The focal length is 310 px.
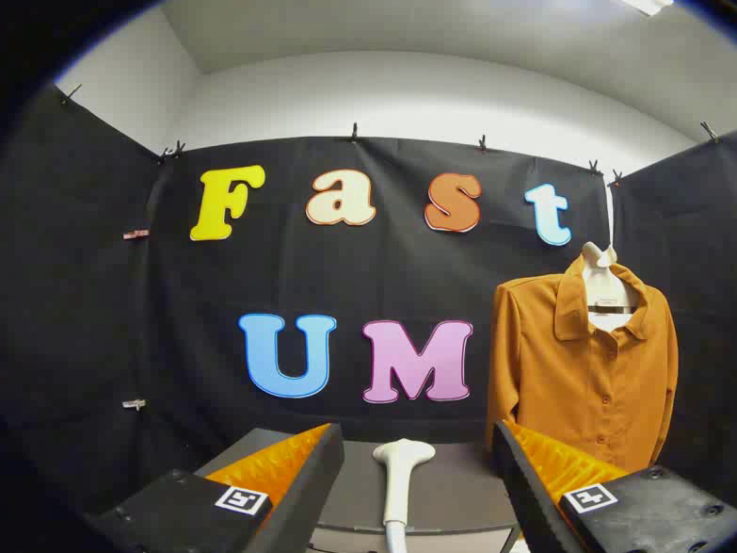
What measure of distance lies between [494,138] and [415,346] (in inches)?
40.99

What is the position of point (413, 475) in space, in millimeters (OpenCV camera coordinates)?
(68, 424, 458)

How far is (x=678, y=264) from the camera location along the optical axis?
0.67 meters

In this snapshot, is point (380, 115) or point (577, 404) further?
point (380, 115)

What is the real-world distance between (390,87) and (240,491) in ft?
5.04

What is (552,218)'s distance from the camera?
106.5 centimetres

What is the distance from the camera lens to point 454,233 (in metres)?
1.04

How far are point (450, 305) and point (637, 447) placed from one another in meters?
0.76

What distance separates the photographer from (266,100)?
1.13 m

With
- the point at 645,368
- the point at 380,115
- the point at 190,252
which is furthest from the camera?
the point at 380,115

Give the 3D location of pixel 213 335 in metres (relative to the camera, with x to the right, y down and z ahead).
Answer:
(-0.528, 0.212, 0.925)

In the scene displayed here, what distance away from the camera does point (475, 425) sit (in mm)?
930

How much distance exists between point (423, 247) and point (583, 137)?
1175 millimetres

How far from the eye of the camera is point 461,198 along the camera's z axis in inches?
41.82

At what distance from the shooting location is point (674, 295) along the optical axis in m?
0.68

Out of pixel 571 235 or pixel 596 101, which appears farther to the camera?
pixel 596 101

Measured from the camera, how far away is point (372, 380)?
3.113 ft

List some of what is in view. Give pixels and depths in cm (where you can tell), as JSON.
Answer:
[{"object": "grey cabinet", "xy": [460, 494], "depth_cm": 37.9}, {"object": "white hanger", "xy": [598, 263]}, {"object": "orange shirt", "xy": [578, 371], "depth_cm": 41.5}, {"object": "small square black-and-white marker", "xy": [242, 499]}]
